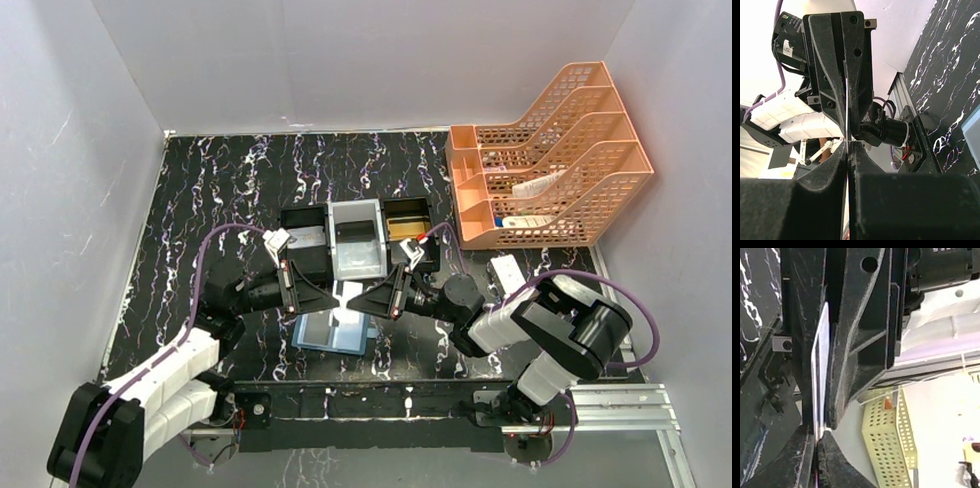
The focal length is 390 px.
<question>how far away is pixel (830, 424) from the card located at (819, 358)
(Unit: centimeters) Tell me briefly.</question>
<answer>Straight-line distance, the card located at (819, 358) to pixel (830, 424): 2.9 cm.</answer>
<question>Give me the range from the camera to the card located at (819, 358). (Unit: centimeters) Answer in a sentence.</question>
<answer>Along the camera's viewing axis, the card located at (819, 358) is 15.4 cm out.</answer>
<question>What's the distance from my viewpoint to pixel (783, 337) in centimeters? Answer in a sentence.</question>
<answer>By my estimate, pixel (783, 337) is 23.4 cm from the camera.</answer>
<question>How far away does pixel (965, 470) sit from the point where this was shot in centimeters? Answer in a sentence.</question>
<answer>Relative to the camera, pixel (965, 470) sits at a depth of 280.6 cm.</answer>
